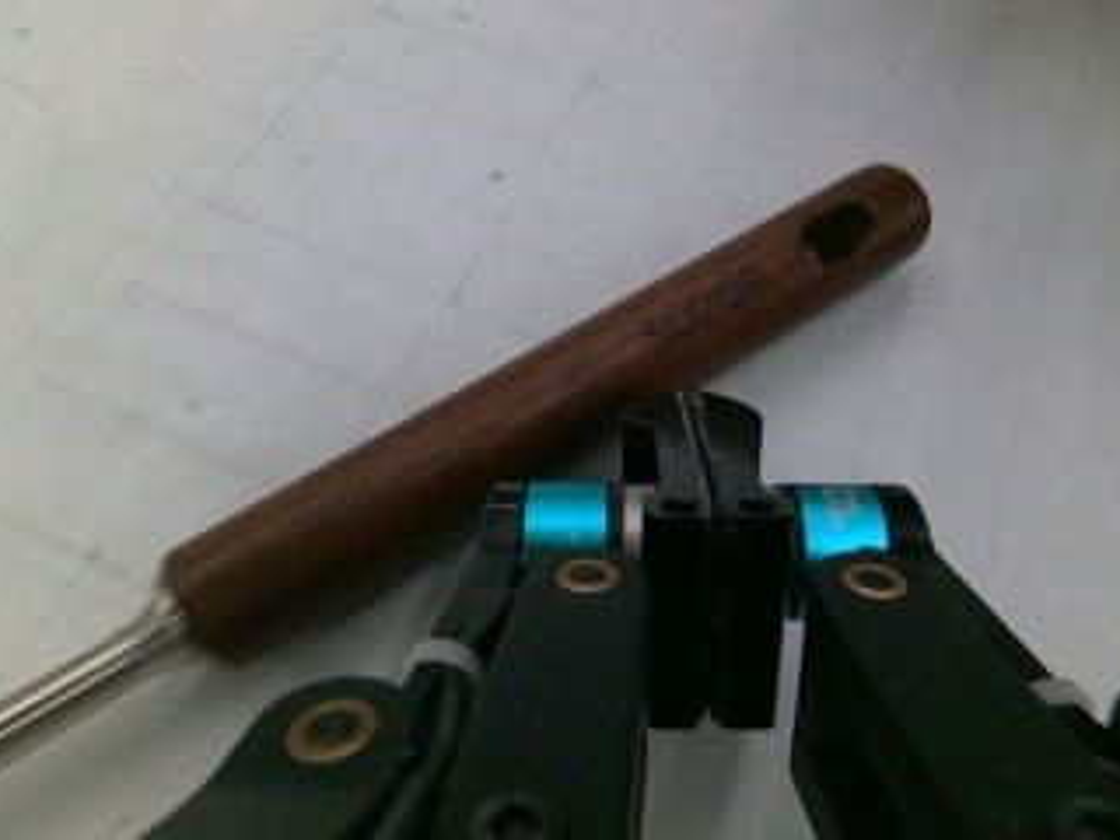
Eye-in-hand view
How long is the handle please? 127mm.
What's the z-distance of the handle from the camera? 104mm.
